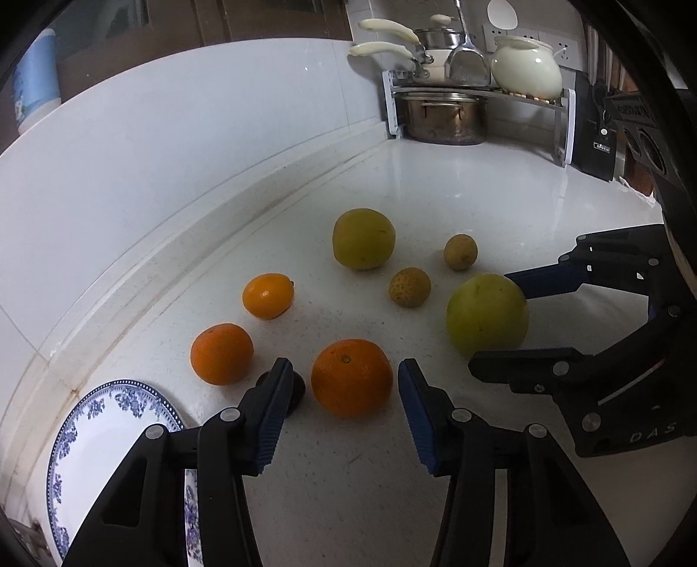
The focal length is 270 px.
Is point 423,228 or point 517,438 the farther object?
point 423,228

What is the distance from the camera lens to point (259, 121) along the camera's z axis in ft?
0.950

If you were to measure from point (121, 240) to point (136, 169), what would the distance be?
7.4cm

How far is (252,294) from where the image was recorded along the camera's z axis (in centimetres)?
18.0

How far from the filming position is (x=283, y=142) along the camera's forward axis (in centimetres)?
34.0

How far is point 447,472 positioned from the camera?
0.058 meters

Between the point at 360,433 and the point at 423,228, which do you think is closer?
the point at 360,433

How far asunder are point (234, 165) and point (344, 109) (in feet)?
0.815

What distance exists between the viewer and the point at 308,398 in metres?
0.146

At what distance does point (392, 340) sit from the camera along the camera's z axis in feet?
0.553

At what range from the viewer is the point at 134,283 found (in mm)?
212

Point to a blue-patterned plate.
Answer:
(100,441)

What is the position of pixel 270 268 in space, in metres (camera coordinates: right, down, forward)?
(-0.074, -0.015, 0.246)

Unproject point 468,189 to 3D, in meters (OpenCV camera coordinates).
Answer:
(0.159, -0.126, 0.315)

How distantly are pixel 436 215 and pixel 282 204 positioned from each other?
0.660ft

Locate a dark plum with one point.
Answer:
(296, 391)

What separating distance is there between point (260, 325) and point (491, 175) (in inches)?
14.96

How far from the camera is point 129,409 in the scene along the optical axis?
13.5 cm

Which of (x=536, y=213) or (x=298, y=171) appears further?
(x=298, y=171)
